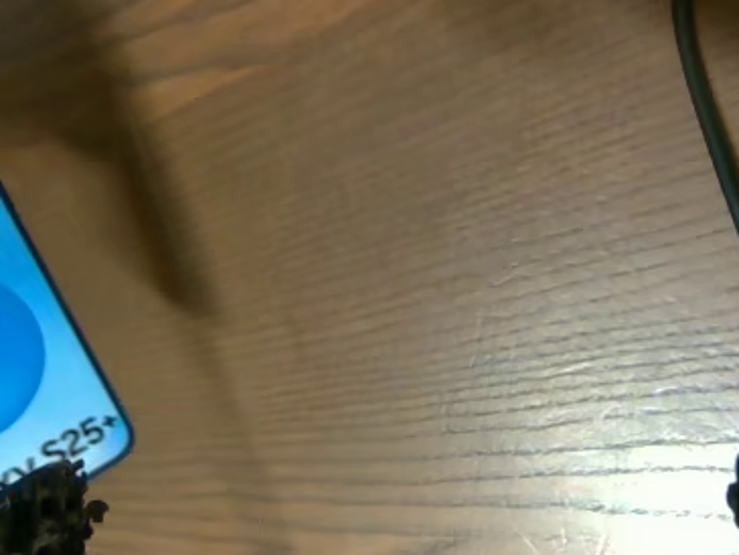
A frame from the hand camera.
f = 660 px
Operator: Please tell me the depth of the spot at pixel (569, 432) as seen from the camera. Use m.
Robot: 0.206 metres
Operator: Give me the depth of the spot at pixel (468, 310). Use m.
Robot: 0.212 metres
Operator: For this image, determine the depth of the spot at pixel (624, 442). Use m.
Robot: 0.198 metres
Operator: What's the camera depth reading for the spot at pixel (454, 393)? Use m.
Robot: 0.221 metres
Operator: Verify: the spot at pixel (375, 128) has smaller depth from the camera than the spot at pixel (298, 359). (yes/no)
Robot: yes
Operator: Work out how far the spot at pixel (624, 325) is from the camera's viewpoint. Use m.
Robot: 0.190 metres
